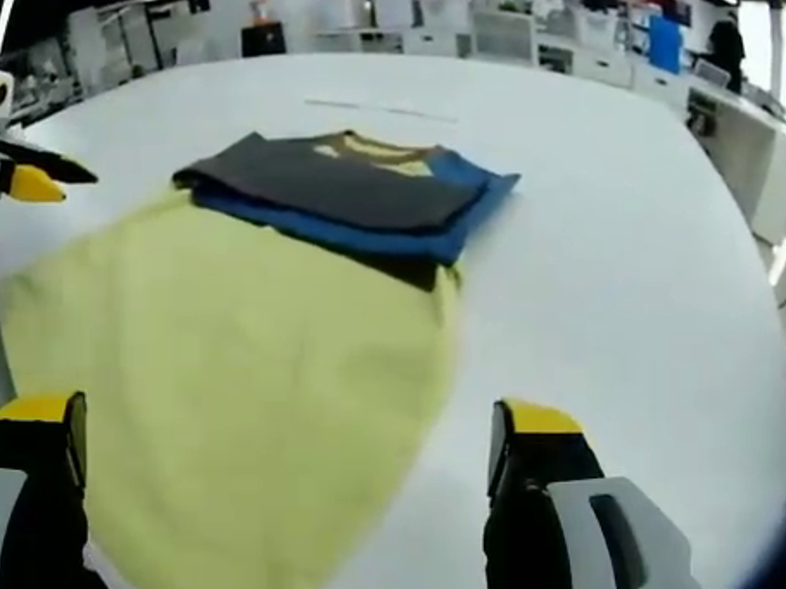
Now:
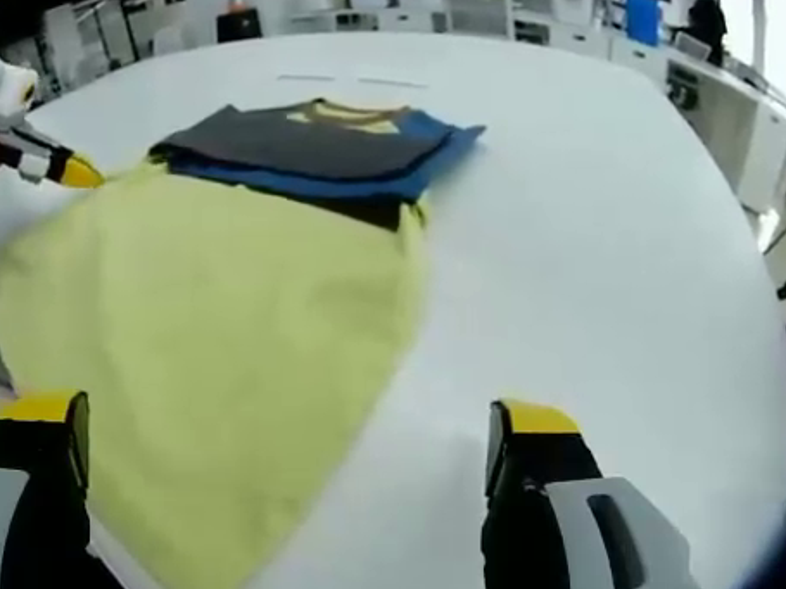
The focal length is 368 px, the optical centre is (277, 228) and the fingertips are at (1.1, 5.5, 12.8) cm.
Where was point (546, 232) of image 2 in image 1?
[579, 296]
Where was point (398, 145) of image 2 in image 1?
[433, 193]
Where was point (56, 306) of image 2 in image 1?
[73, 347]
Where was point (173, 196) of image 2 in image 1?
[197, 232]
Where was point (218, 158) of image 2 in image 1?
[245, 192]
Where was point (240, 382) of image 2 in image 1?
[267, 451]
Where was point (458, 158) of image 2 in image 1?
[495, 209]
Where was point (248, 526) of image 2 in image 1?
out of view
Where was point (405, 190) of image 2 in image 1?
[442, 250]
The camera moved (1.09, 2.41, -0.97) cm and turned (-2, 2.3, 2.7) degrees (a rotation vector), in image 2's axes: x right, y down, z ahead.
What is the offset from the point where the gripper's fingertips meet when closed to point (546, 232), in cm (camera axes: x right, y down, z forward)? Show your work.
In image 1: (579, 296)
Lens distortion: too large to triangulate
Depth ≈ 17.8 cm
Right of the camera ≈ 16.2 cm
Down from the camera ≈ 0.2 cm
From the fingertips = (right, down, depth) - fingertips = (16.2, 0.2, 17.8) - (1.1, 5.5, 12.8) = (15.1, -5.3, 5.0) cm
Is that point where the fingertips would close? no
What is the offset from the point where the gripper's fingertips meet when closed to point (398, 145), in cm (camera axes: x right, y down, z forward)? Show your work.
In image 1: (433, 193)
Lens distortion: small
Without the rotation = (433, 193) rotated by (2, -2.3, -2.7) degrees = (414, 174)
Disparity in y = 174 - 145 = 29 px
Pixels from centre = 174 - 228 = -54 px
Depth = (focal length · move down - pixels from centre · move ahead) / disparity = (368 · 2.41 - (-54) · (-0.97)) / 29 = (886.88 - 52.38) / 29 = 834.5 / 29 = 28.8 cm
Right of the camera ≈ 10.0 cm
Down from the camera ≈ -6.8 cm
From the fingertips = (right, down, depth) - fingertips = (10.0, -6.8, 28.8) - (1.1, 5.5, 12.8) = (8.9, -12.3, 16.0) cm
Is that point where the fingertips would close? no
